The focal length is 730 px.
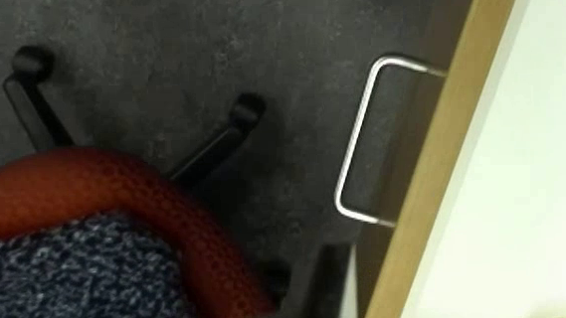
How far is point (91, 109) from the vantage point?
1.307 metres

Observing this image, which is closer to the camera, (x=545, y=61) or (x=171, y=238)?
(x=545, y=61)

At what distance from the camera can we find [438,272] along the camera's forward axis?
50.8 cm

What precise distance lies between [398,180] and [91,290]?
17.78 inches

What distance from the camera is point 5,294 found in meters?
0.772

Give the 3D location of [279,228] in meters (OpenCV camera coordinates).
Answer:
(-0.005, 0.126, 1.348)

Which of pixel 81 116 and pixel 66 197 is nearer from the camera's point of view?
pixel 66 197

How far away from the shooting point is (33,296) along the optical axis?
30.18 inches

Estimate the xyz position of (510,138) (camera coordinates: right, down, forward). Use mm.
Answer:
(148, -14, 460)

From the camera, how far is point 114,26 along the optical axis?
1.242m

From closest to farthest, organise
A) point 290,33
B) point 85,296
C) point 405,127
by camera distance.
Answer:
point 405,127, point 85,296, point 290,33

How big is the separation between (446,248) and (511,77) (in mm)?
131

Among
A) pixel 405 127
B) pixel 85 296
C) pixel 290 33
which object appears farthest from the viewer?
pixel 290 33

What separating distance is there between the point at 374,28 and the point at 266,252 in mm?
470

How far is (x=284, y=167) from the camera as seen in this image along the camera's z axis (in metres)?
1.296

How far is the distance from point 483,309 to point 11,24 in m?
1.005

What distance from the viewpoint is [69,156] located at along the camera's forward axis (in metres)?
0.785

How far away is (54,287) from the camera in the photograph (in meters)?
0.761

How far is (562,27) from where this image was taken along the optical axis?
0.425 metres

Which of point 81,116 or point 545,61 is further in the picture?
point 81,116

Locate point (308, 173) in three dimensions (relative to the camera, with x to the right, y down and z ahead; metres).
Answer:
(0.047, 0.026, 1.294)

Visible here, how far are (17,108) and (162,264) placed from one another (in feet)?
1.879

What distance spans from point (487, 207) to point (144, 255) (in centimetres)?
39.1
